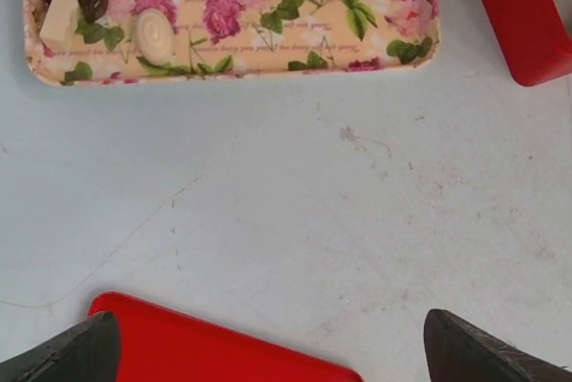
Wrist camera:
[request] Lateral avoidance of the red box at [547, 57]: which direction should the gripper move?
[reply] left
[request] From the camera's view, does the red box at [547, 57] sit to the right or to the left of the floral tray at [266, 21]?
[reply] right
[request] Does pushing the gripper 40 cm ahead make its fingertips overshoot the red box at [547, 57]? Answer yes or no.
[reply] yes
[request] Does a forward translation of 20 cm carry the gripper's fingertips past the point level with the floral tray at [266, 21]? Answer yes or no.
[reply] no
